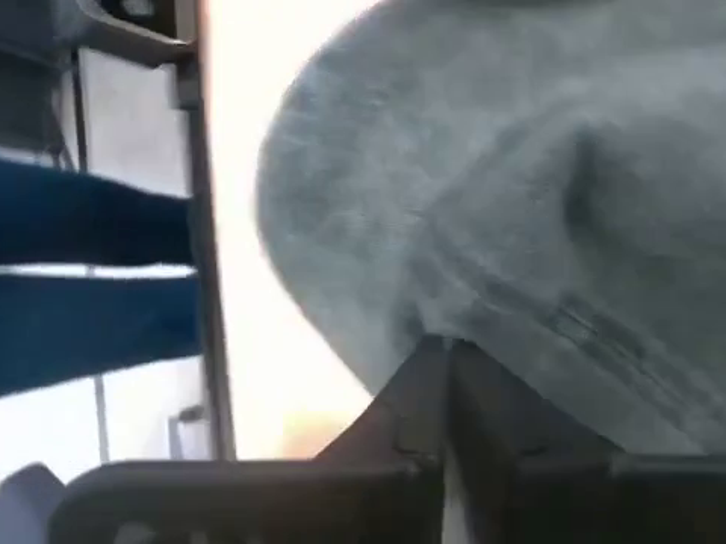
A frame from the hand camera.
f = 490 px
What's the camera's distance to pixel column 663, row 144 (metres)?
0.107 metres
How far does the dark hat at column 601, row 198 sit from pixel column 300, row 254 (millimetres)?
82 millimetres
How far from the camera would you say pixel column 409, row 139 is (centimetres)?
13.2 centimetres
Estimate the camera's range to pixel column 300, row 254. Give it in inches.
5.7 inches
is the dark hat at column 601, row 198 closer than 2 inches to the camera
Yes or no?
no
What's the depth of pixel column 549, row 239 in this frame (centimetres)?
11.9 centimetres
